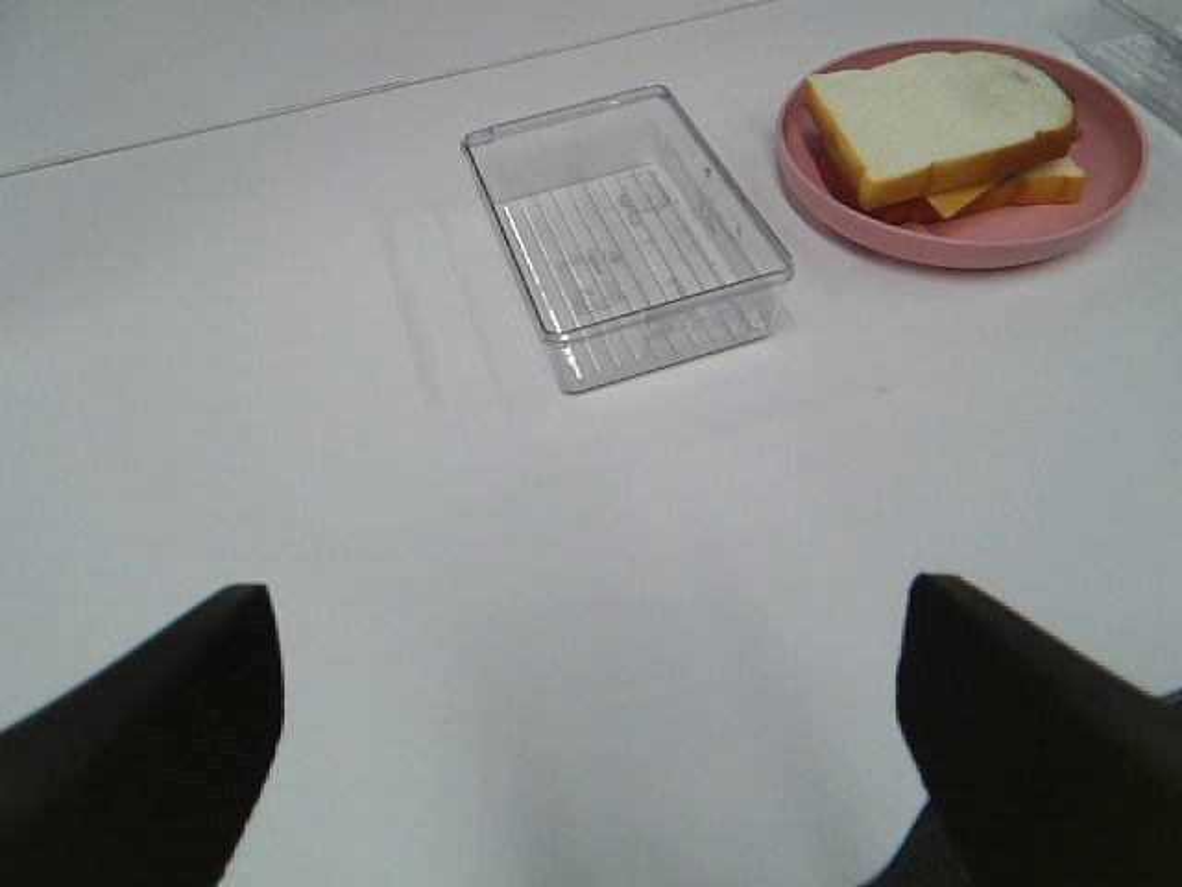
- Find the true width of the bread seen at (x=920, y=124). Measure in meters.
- Close to 0.138 meters.
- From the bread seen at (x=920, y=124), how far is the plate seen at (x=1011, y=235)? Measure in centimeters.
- Roughly 8.2 centimeters.
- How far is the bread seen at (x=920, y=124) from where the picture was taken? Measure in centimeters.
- 52.8 centimeters.
